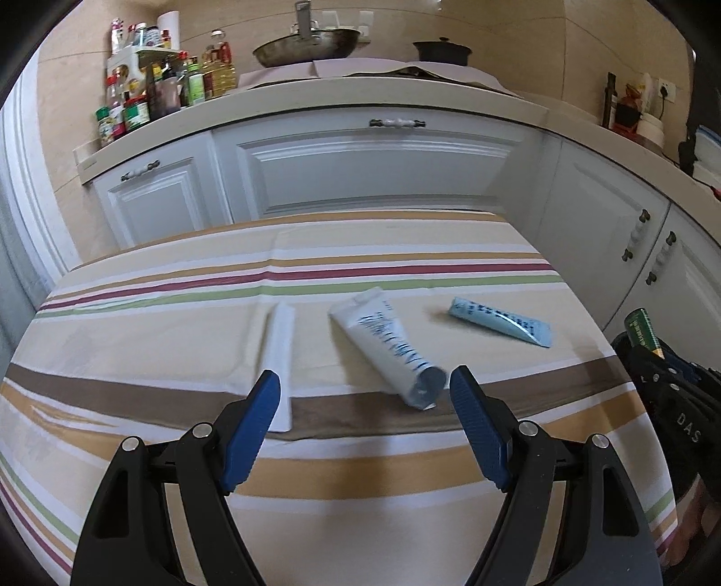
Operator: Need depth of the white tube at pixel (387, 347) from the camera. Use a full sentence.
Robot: The camera sees the white tube at pixel (387, 347) at a depth of 14.8 centimeters.
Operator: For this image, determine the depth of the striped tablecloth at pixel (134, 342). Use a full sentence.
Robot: In this image, the depth of the striped tablecloth at pixel (134, 342) is roughly 17.8 centimeters.
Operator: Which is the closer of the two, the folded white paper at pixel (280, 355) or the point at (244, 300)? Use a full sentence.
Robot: Of the folded white paper at pixel (280, 355) and the point at (244, 300), the camera is closer to the folded white paper at pixel (280, 355).
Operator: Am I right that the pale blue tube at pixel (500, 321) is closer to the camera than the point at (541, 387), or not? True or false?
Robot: False
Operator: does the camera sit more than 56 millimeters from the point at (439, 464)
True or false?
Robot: True
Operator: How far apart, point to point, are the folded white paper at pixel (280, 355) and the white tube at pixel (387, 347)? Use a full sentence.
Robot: As the crow flies, the folded white paper at pixel (280, 355) to the white tube at pixel (387, 347) is 7.0 centimeters.
